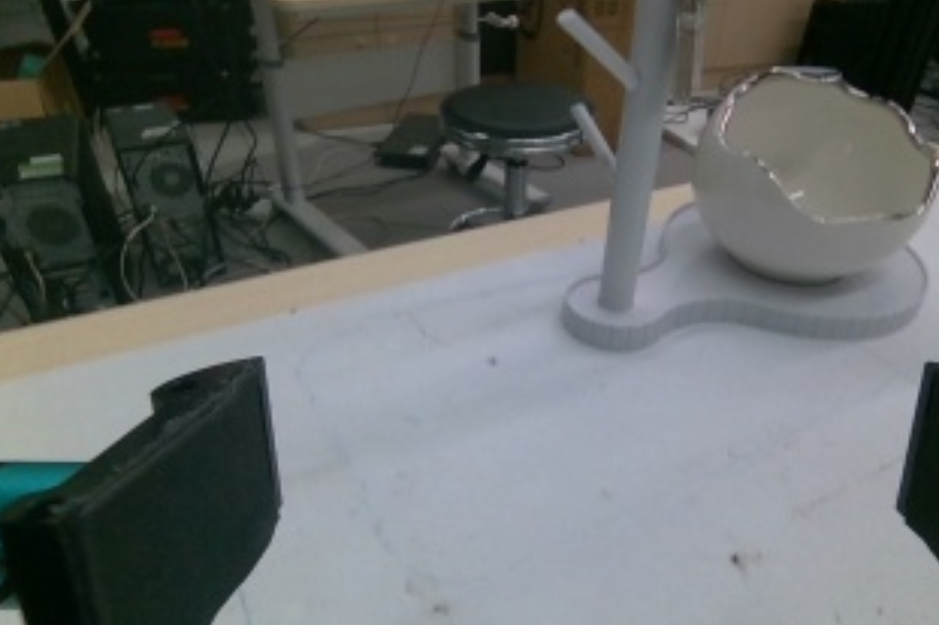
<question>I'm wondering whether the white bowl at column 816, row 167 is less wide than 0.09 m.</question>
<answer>No.</answer>
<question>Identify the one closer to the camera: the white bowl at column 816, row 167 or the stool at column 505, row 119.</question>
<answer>white bowl</answer>
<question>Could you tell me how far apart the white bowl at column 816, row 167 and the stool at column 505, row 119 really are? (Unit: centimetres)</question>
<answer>91.6</answer>
